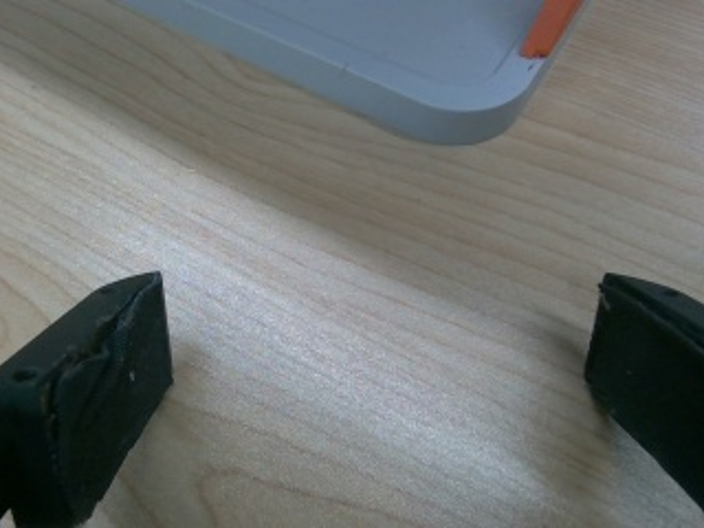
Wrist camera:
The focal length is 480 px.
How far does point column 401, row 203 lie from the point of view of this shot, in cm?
About 11.7 cm
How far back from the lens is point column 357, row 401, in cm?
About 9.5 cm
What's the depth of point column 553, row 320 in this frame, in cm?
About 10.4 cm
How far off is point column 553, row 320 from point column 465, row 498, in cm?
About 4.2 cm
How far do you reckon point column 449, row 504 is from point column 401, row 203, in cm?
About 6.6 cm
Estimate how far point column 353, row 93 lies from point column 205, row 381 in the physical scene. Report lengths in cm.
About 8.2 cm
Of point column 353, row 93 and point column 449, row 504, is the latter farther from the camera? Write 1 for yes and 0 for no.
0
